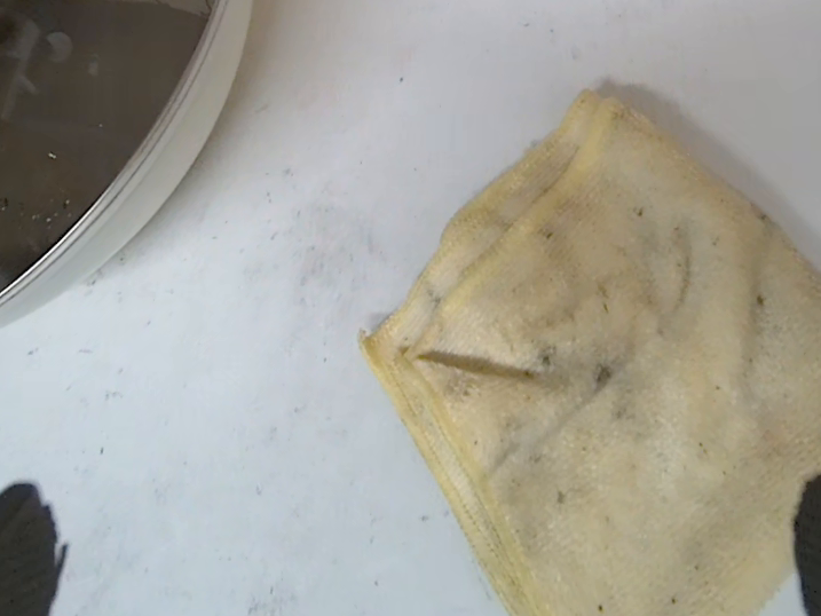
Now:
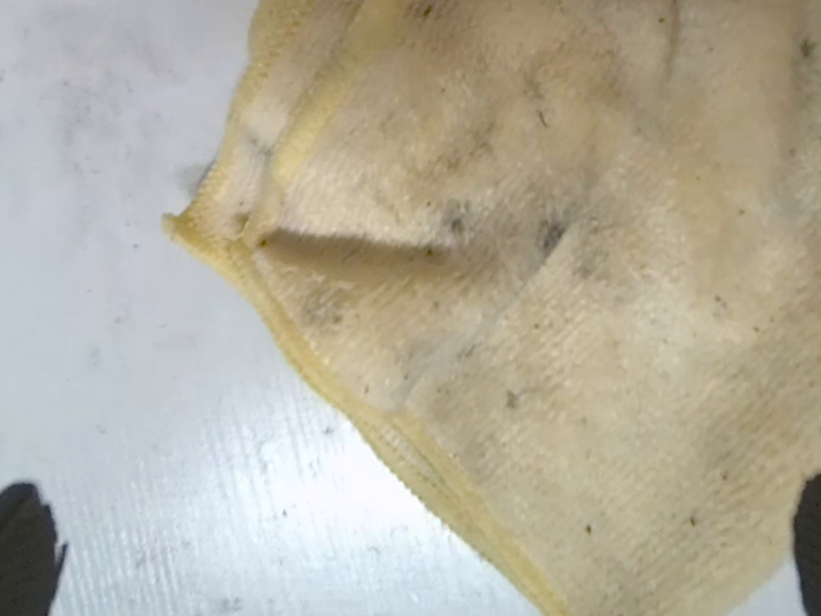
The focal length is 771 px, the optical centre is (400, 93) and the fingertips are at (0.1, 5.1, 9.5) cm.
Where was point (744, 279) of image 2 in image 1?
[719, 437]
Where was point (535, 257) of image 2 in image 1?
[591, 386]
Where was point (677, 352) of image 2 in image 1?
[672, 480]
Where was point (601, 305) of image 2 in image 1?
[627, 436]
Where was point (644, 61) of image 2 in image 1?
[668, 287]
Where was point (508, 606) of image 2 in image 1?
out of view
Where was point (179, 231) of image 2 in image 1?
[364, 345]
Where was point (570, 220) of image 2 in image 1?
[615, 370]
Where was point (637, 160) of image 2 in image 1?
[658, 351]
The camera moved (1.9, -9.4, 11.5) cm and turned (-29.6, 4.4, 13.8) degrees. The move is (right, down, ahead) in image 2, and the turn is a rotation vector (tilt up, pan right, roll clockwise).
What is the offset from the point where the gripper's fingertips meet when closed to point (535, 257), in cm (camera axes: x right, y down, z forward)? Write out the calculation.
Same point in image 1: (591, 386)
Lens distortion: small
With the camera's turn undone = (591, 386) rotated by (29.6, -4.4, -13.8) degrees = (535, -68)
Disparity in y = -68 - 257 = -325 px
Pixels from centre = -68 - 93 = -161 px
Depth = (focal length × move down - pixels from centre × move ahead) / disparity = (771 × (-9.4) - (-161) × 11.5) / (-325) = (-7247.4 - (-1851.5)) / (-325) = -5395.9 / (-325) = 16.6 cm
Right of the camera ≈ 2.9 cm
Down from the camera ≈ 3.3 cm
Offset = (right, down, depth) - fingertips = (2.9, 3.3, 16.6) - (0.1, 5.1, 9.5) = (2.8, -1.8, 7.1) cm
Would closing now pinch that exact spot? no
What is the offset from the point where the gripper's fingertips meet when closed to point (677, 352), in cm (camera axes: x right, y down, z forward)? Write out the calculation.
Same point in image 1: (672, 480)
Lens distortion: small
With the camera's turn undone = (672, 480) rotated by (29.6, -4.4, -13.8) degrees = (615, -6)
Disparity in y = -6 - 352 = -358 px
Pixels from centre = -6 - 93 = -99 px
Depth = (focal length × move down - pixels from centre × move ahead) / disparity = (771 × (-9.4) - (-99) × 11.5) / (-358) = (-7247.4 - (-1138.5)) / (-358) = -6108.9 / (-358) = 17.1 cm
Right of the camera ≈ 6.1 cm
Down from the camera ≈ 5.4 cm
Offset = (right, down, depth) - fingertips = (6.1, 5.4, 17.1) - (0.1, 5.1, 9.5) = (6.0, 0.3, 7.6) cm
Would closing now pinch that exact spot? no
